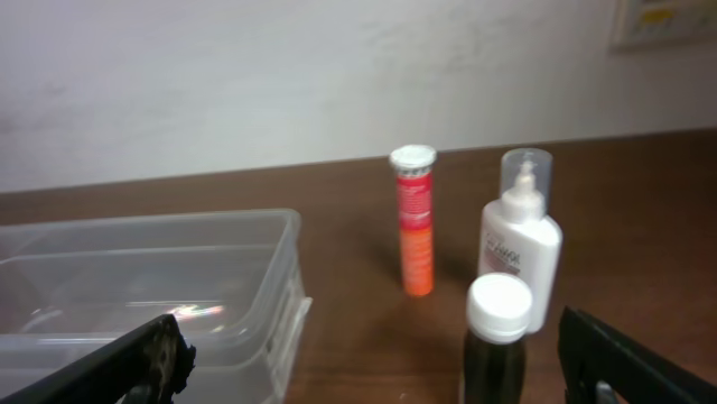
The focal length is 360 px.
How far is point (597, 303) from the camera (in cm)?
30.1
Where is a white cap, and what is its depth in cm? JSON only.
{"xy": [499, 293], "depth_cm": 17.7}
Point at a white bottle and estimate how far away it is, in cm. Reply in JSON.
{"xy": [521, 235], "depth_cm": 24.2}
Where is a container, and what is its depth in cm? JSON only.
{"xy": [98, 274], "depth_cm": 36.9}
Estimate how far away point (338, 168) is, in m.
0.60
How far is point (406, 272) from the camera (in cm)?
32.7
